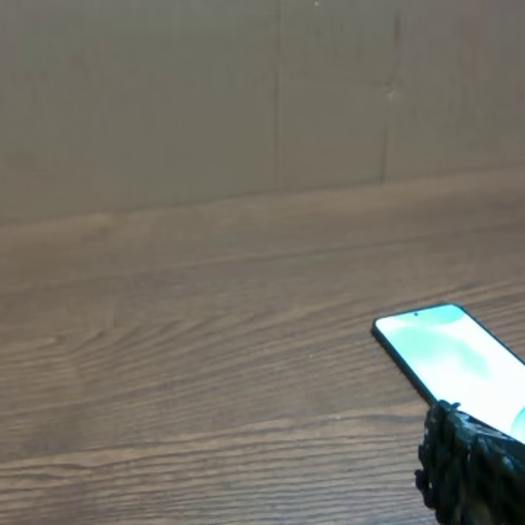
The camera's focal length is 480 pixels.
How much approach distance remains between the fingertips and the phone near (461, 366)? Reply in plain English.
Along where the gripper points, the separation between its tips and the phone near (461, 366) is 18.5 cm.
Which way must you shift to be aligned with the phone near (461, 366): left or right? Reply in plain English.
In the photo, the phone near (461, 366) is found to the right of the gripper.
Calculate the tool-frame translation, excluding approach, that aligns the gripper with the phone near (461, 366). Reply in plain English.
Aligning the claw with the phone near (461, 366) in gripper coordinates takes 17.2 cm right and 13.1 cm down.
